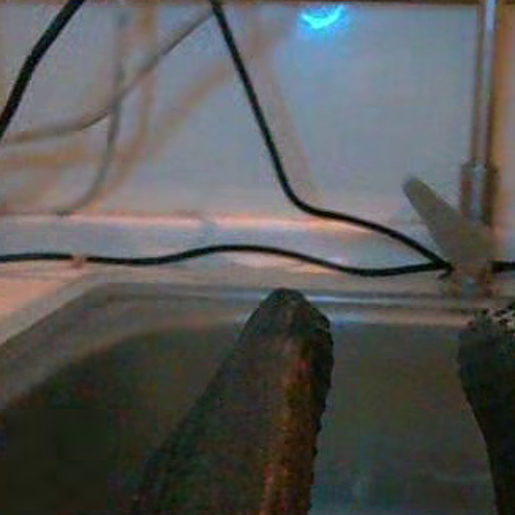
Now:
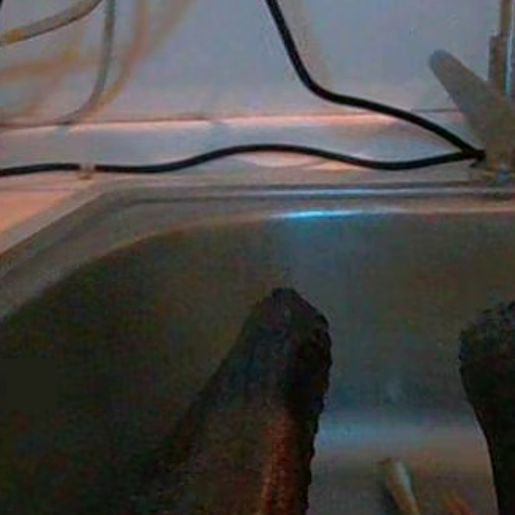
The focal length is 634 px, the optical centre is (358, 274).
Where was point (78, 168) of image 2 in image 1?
[70, 257]
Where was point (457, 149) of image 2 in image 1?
[428, 260]
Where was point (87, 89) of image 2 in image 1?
[86, 183]
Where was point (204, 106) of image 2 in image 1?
[194, 206]
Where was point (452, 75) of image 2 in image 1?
[424, 198]
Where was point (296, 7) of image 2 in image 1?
[287, 124]
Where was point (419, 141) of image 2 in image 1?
[393, 252]
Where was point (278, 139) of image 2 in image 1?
[263, 241]
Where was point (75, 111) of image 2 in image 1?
[72, 203]
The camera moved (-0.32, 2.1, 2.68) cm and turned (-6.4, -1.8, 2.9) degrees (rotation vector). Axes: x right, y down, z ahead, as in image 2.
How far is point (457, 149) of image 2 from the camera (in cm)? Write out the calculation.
In image 1: (428, 260)
Lens distortion: small
With the camera's turn undone = (428, 260) rotated by (6.4, 1.8, -2.9) degrees = (446, 184)
Disparity in y = 184 - 149 = 35 px
Pixels from centre = 184 - 274 = -90 px
Depth = (focal length * move down - pixels from centre * move ahead) / disparity = (634 * 2.1 - (-90) * 2.68) / 35 = (1331.4 - (-241.2)) / 35 = 1572.6 / 35 = 44.9 cm
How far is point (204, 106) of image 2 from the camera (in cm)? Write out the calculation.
In image 1: (194, 206)
Lens distortion: small
With the camera's turn undone = (194, 206) rotated by (6.4, 1.8, -2.9) degrees = (207, 142)
Disparity in y = 142 - 106 = 36 px
Pixels from centre = 142 - 274 = -132 px
Depth = (focal length * move down - pixels from centre * move ahead) / disparity = (634 * 2.1 - (-132) * 2.68) / 36 = (1331.4 - (-353.76)) / 36 = 1685.16 / 36 = 46.8 cm
